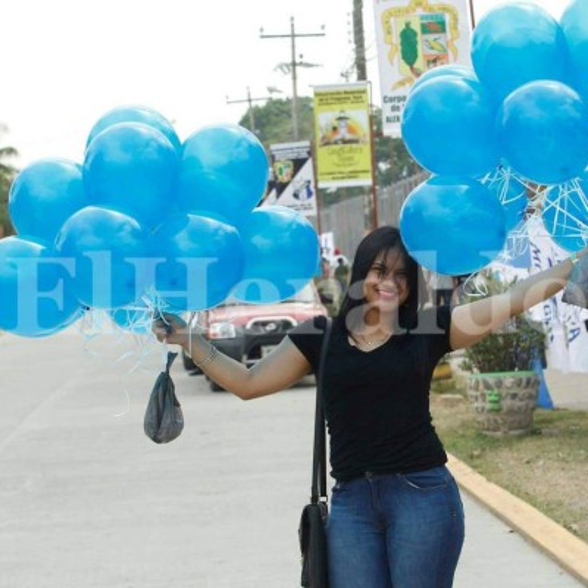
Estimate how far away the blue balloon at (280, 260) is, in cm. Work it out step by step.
Opposite edges: (272, 206), (272, 302)
Actual size ≈ 30.9 cm
Size in the image = 302 − 206 = 96 px
Focal length ≈ 1420 px
Distance from the camera = focal length × actual size / size in the image = 1420 × 30.9 / 96 = 457.1 cm
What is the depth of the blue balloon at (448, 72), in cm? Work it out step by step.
Opposite edges: (410, 88), (479, 81)
Actual size ≈ 22.9 cm
Size in the image = √((479 − 410)² + (88 − 81)²) = 69 px
Distance from the camera = focal length × actual size / size in the image = 1420 × 22.9 / 69 = 471.3 cm
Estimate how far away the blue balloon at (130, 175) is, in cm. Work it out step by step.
Opposite edges: (145, 123), (145, 227)
Actual size ≈ 31.3 cm
Size in the image = 227 − 123 = 104 px
Distance from the camera = focal length × actual size / size in the image = 1420 × 31.3 / 104 = 427.4 cm
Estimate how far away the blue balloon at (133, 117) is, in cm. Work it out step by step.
Opposite edges: (86, 138), (180, 140)
Actual size ≈ 30.7 cm
Size in the image = √((180 − 86)² + (140 − 138)²) = 94 px
Distance from the camera = focal length × actual size / size in the image = 1420 × 30.7 / 94 = 463.8 cm
